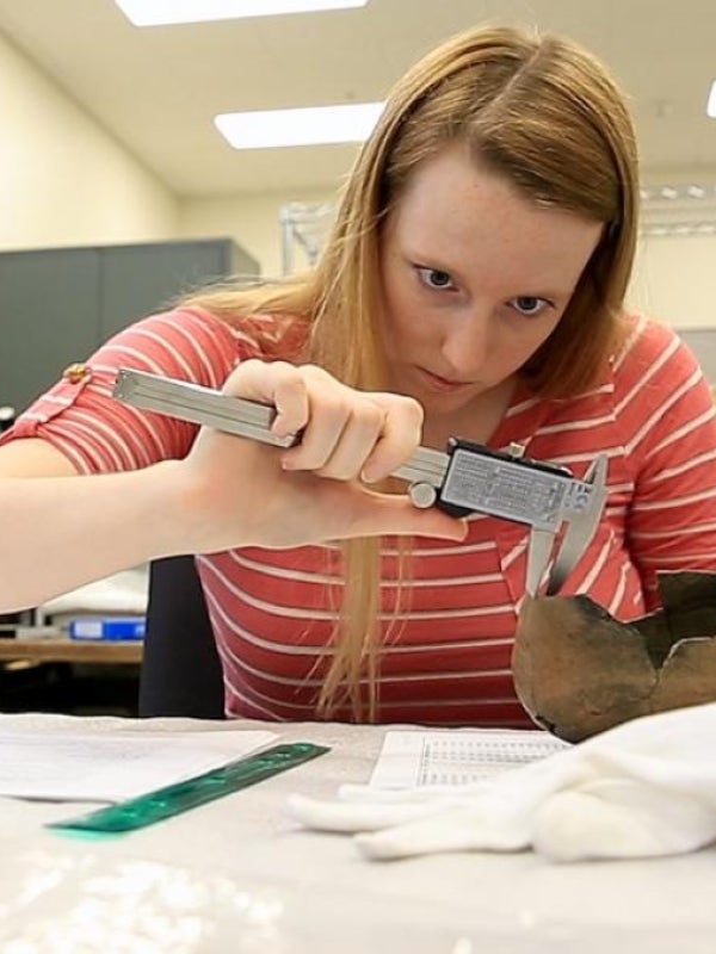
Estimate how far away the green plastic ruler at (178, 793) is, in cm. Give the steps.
Edges: (75, 832), (323, 745)
Actual size ≈ 11.7 cm
Size in pixels = √((323 − 75)² + (832 − 745)²) = 263 px
Focal length ≈ 1270 px
Depth = focal length × actual size / size in pixels = 1270 × 11.7 / 263 = 56.5 cm
